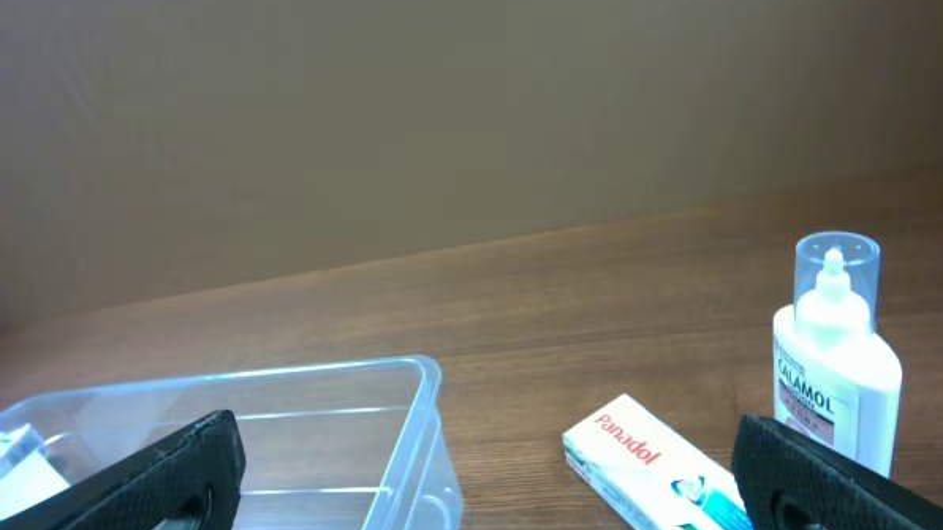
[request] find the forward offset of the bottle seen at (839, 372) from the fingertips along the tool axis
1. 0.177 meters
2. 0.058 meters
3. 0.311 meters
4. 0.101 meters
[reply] 4
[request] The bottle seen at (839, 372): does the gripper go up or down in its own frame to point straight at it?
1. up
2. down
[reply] 2
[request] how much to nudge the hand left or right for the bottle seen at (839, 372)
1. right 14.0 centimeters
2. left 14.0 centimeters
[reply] 1
